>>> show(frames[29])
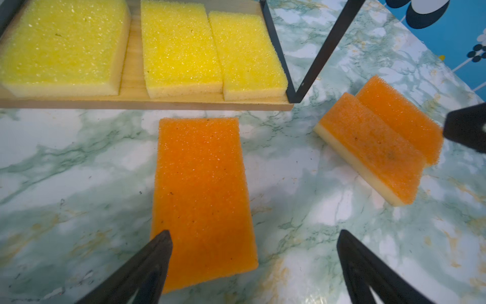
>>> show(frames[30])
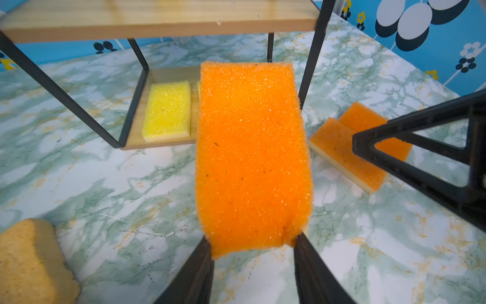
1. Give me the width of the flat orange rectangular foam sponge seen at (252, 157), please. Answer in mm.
67 mm
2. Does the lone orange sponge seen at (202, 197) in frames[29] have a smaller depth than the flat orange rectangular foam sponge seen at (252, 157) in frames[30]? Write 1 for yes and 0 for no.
0
